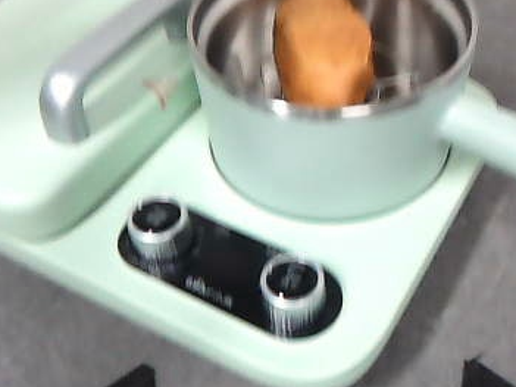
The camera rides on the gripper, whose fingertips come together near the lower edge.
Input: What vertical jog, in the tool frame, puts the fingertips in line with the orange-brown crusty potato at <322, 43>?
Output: The up/down offset of the orange-brown crusty potato at <322, 43> from the tool axis, in the gripper's own frame, is 0.035 metres up.
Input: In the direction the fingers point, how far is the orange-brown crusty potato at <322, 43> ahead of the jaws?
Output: The orange-brown crusty potato at <322, 43> is 0.257 metres ahead.
